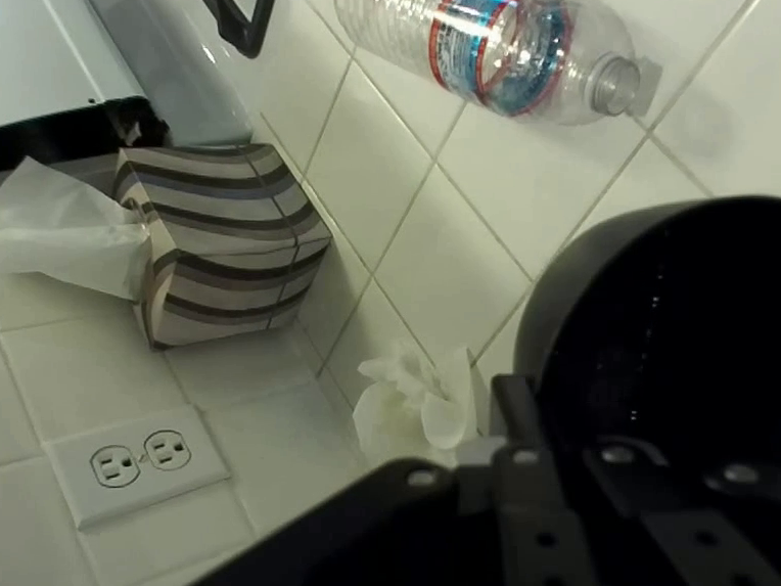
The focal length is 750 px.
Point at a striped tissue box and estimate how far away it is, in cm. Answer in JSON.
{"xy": [237, 229], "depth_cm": 55.3}
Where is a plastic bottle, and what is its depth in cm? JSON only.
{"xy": [519, 43], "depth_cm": 35.9}
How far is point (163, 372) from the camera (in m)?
0.59
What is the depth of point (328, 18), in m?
0.56
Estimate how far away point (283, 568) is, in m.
0.10
